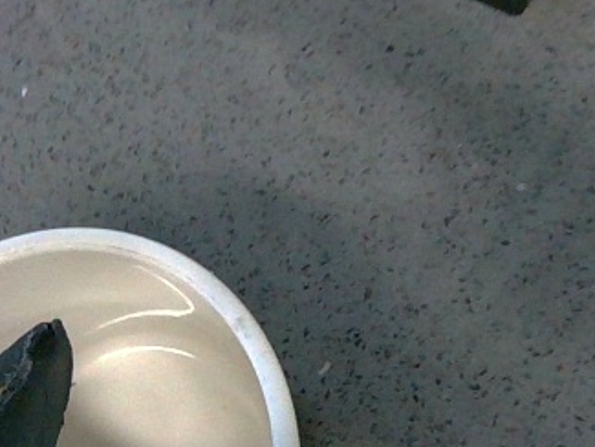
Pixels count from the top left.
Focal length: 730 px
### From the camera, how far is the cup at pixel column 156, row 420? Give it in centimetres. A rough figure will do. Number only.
23

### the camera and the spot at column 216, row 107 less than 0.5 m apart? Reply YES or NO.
YES

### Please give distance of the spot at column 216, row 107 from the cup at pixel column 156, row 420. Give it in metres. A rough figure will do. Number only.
0.11

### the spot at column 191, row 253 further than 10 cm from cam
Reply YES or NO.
YES

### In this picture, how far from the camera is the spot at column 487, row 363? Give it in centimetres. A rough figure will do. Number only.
24

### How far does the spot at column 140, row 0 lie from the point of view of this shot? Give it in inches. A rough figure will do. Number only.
11

